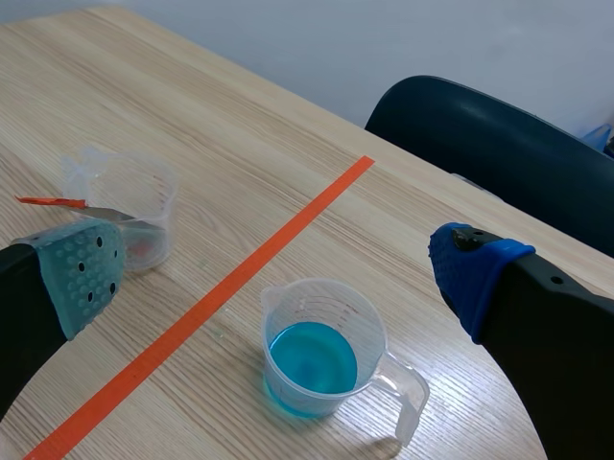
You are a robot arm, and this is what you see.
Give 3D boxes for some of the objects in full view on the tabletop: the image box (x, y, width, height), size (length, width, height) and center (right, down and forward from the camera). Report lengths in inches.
- clear plastic measuring cup: [261, 279, 168, 167], [5.6, 3.5, 3.3], [1.1, 4.2, 12.2] in

